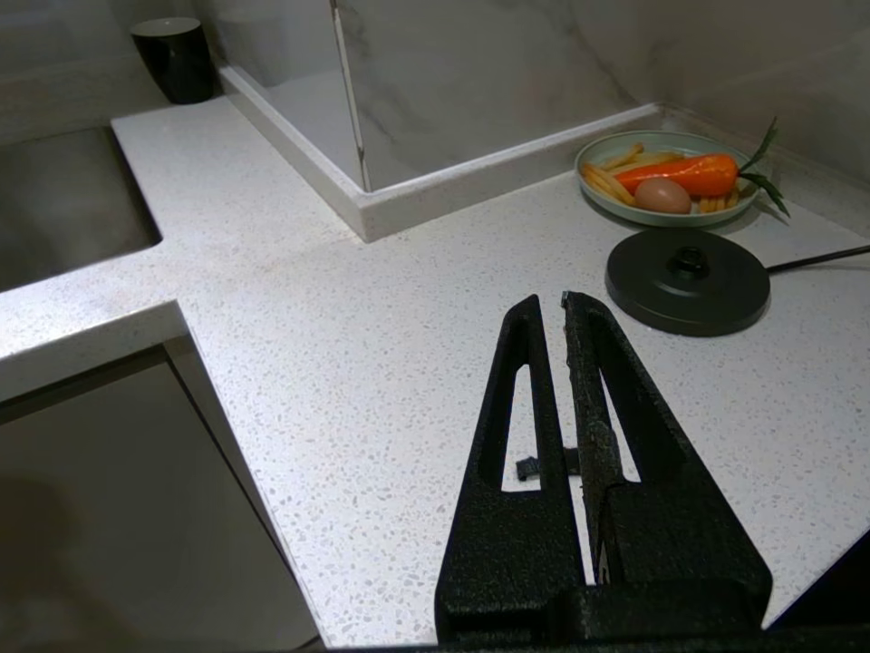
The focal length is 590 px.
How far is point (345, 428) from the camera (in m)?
0.410
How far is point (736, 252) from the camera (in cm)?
54.1
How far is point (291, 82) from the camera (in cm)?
62.4
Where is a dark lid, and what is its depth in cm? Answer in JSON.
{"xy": [687, 282], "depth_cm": 50.8}
